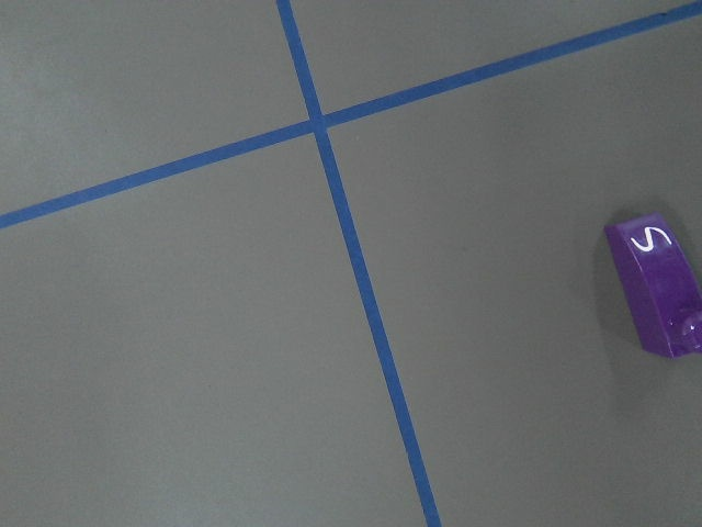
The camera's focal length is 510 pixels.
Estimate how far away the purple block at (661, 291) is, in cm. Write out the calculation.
True size ≈ 9.5 cm
Edge pixels: (638, 219), (682, 353)
Size in the image = √((682 − 638)² + (353 − 219)²) = 141 px
Depth = focal length × true size / size in the image = 510 × 9.5 / 141 = 34.4 cm
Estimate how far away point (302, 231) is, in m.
0.39
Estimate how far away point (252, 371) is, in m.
0.39
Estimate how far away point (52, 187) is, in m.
0.40
